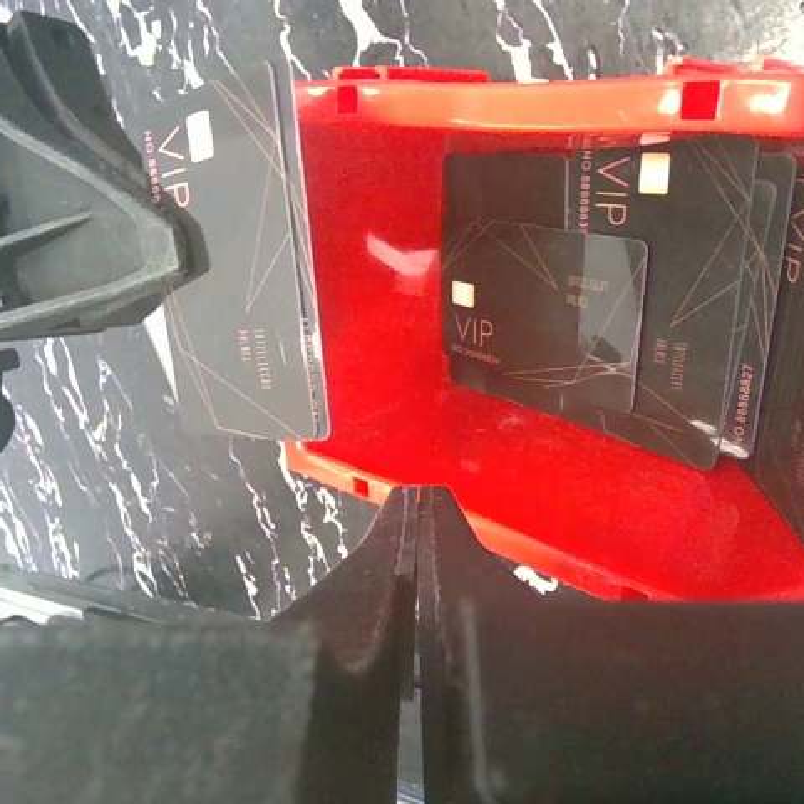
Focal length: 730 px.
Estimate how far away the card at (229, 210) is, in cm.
17.8
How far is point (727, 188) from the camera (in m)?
0.192
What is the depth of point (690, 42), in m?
0.201
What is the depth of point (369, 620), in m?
0.079
